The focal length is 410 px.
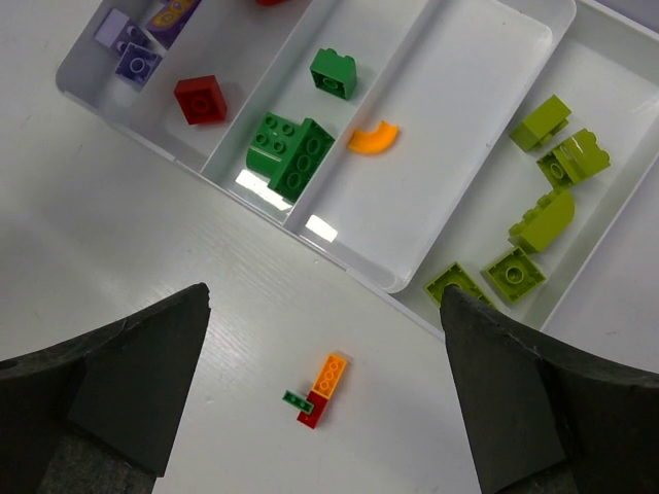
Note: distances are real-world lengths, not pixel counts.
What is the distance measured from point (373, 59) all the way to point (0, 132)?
0.359 metres

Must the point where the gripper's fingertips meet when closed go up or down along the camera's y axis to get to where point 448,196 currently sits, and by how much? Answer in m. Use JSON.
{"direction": "up", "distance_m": 0.058}

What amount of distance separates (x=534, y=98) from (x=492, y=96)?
0.111 ft

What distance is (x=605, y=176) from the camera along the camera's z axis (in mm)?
320

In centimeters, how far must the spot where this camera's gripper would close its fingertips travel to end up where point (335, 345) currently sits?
19.3

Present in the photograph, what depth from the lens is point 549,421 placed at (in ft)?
0.236

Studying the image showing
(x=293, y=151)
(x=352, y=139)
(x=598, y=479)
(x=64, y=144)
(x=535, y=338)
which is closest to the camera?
(x=598, y=479)

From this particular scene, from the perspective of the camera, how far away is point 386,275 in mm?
329

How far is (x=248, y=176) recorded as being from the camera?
1.145 feet

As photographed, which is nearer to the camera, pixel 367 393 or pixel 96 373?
pixel 96 373

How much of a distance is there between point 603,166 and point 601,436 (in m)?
0.277

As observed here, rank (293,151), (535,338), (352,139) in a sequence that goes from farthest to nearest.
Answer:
(352,139), (293,151), (535,338)

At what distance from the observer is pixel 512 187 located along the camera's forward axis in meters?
0.327

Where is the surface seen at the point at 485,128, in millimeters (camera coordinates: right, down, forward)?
(122, -96, 332)

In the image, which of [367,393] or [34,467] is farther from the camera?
[367,393]

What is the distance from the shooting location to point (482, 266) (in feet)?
1.060

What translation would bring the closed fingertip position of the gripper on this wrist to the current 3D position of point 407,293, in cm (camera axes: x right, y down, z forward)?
(6.1, 2.1, 17.8)

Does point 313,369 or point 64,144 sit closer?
point 313,369

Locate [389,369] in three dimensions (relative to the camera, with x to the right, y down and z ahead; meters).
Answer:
(0.042, 0.100, 0.325)

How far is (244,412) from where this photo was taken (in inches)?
13.15

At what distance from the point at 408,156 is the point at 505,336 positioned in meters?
0.260

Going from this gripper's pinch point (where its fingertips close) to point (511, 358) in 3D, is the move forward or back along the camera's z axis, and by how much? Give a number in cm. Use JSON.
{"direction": "back", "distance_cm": 6.1}

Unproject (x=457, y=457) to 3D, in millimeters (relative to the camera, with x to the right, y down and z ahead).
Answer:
(93, 166, 313)

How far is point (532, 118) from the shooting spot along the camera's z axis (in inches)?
11.85

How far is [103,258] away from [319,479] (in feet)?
0.871

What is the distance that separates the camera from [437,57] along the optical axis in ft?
1.122

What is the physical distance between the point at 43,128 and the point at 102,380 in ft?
1.308
